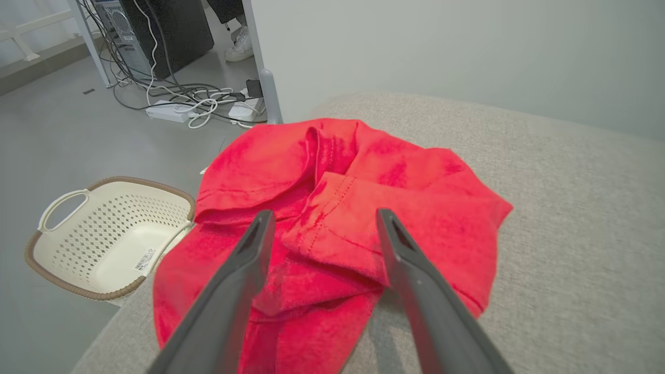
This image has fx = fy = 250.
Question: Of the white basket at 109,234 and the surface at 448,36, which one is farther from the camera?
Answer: white basket at 109,234

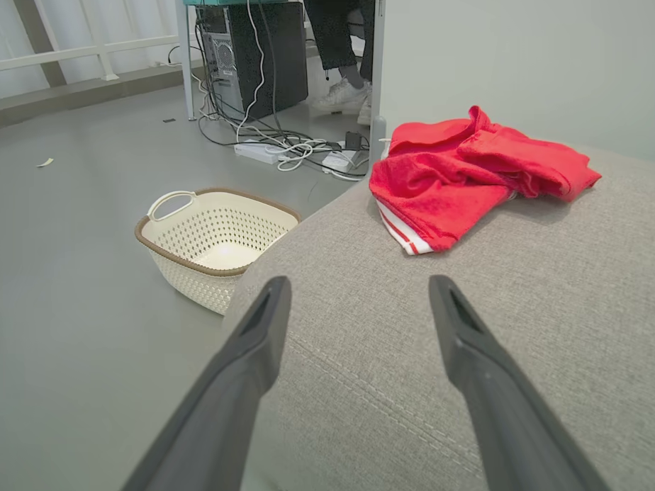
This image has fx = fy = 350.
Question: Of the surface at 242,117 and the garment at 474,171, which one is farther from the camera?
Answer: surface at 242,117

